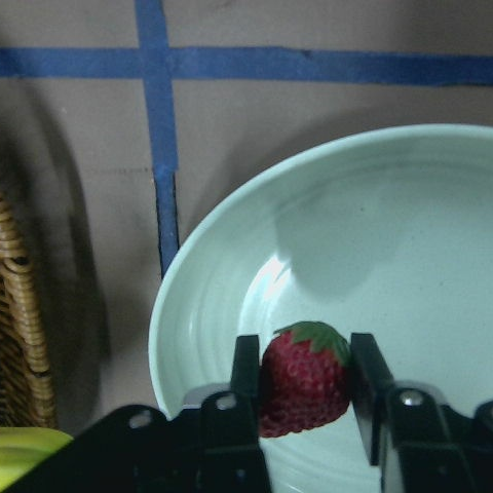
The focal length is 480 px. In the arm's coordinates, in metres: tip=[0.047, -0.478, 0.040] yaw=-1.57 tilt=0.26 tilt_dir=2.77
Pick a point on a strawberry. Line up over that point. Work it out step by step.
Strawberry: pixel (303, 372)
Where the gripper would land: (306, 361)
Error right in the image ~ 0.000 m
Error up in the image ~ 0.010 m (measured parallel to the ground, though from here the point appears below the landing spot)
Image right, in the arm's axes = (cos(yaw), sin(yaw)) = (cos(-1.57), sin(-1.57)) = (0.001, -1.000)
Image up, in the arm's axes = (-sin(yaw), cos(yaw)) = (1.000, 0.001)
Move = error right * image right + error up * image up = 0.000 * (0.001, -1.000) + 0.010 * (1.000, 0.001) = (0.010, 0.000) m
Goal = tip + move = (0.047, -0.478) + (0.010, 0.000) = (0.057, -0.478) m
Length of the move = sqrt(0.010**2 + 0.000**2) = 0.010 m
Lined up before the move (within 0.02 m)? 0.010 < 0.02, so yes
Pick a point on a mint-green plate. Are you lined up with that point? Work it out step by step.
Mint-green plate: pixel (435, 238)
Where the gripper would land: (306, 361)
Error right in the image ~ 0.045 m
Error up in the image ~ 0.030 m
Image right, in the arm's axes = (cos(yaw), sin(yaw)) = (cos(-1.57), sin(-1.57)) = (0.001, -1.000)
Image up, in the arm's axes = (-sin(yaw), cos(yaw)) = (1.000, 0.001)
Move = error right * image right + error up * image up = 0.045 * (0.001, -1.000) + 0.030 * (1.000, 0.001) = (0.030, -0.045) m
Goal = tip + move = (0.047, -0.478) + (0.030, -0.045) = (0.077, -0.523) m
Length of the move = sqrt(0.030**2 + (-0.045)**2) = 0.054 m
Lined up (within 0.02 m)? 0.054 >= 0.02, so no
